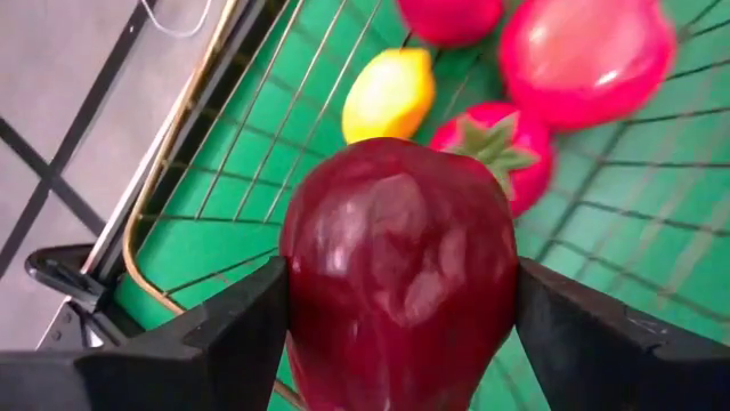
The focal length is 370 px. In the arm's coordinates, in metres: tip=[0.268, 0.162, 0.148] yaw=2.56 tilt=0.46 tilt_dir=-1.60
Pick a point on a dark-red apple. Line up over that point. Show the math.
Dark-red apple: pixel (397, 268)
Where the gripper would land: (402, 273)
Error right in the image ≈ 0.004 m
Error up in the image ≈ 0.005 m
Image right, in the arm's axes = (cos(yaw), sin(yaw)) = (cos(2.56), sin(2.56)) = (-0.836, 0.549)
Image up, in the arm's axes = (-sin(yaw), cos(yaw)) = (-0.549, -0.836)
Move = error right × image right + error up × image up = 0.004 × (-0.836, 0.549) + 0.005 × (-0.549, -0.836) = (-0.006, -0.002) m
New position = tip + move = (0.268, 0.162) + (-0.006, -0.002) = (0.262, 0.160) m
Length of the move = √((-0.006)² + (-0.002)²) = 0.006 m
Already lined up (within 0.02 m)? 0.006 < 0.02, so yes
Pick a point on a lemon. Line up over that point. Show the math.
Lemon: pixel (389, 94)
Where the gripper would land: (402, 273)
Error right in the image ≈ -0.024 m
Error up in the image ≈ 0.091 m
Image right, in the arm's axes = (cos(yaw), sin(yaw)) = (cos(2.56), sin(2.56)) = (-0.836, 0.549)
Image up, in the arm's axes = (-sin(yaw), cos(yaw)) = (-0.549, -0.836)
Move = error right × image right + error up × image up = -0.024 × (-0.836, 0.549) + 0.091 × (-0.549, -0.836) = (-0.030, -0.089) m
New position = tip + move = (0.268, 0.162) + (-0.030, -0.089) = (0.238, 0.073) m
Length of the move = √((-0.030)² + (-0.089)²) = 0.094 m
Already lined up (within 0.02 m)? 0.094 ≥ 0.02, so no
